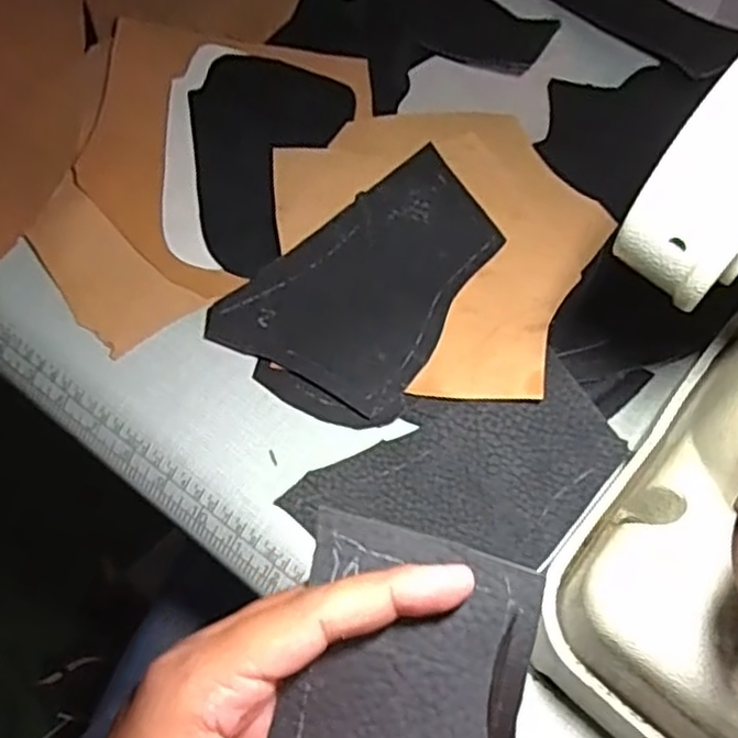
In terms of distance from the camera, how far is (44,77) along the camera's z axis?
1.579ft

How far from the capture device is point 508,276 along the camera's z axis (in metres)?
0.442

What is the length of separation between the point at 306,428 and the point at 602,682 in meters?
0.200

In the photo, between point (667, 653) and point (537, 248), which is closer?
point (667, 653)

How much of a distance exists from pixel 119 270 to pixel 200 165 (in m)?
0.080

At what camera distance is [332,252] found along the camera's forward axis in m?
0.442

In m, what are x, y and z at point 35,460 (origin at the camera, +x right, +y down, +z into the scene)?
(-0.304, 0.085, 0.684)

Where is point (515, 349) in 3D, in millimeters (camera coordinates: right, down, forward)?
(81, -9, 418)

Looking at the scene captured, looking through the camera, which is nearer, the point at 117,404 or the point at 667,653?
the point at 667,653

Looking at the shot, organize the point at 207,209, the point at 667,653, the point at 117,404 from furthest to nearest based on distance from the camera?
the point at 207,209 → the point at 117,404 → the point at 667,653

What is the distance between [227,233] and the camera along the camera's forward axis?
0.457 meters

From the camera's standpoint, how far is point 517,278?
1.446ft

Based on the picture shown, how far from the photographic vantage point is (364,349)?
421mm

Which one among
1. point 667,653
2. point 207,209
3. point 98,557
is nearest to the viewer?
point 667,653

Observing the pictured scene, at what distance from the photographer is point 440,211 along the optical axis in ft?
1.495

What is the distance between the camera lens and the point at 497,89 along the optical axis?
528 mm

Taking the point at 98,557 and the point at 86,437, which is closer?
the point at 86,437

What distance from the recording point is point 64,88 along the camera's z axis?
1.571ft

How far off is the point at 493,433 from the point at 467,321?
6.6 centimetres

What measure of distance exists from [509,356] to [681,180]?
0.179 m

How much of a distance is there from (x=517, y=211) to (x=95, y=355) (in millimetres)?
258

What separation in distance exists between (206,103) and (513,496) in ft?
0.977

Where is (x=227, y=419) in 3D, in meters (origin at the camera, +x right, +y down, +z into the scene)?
(-0.077, 0.029, 0.411)
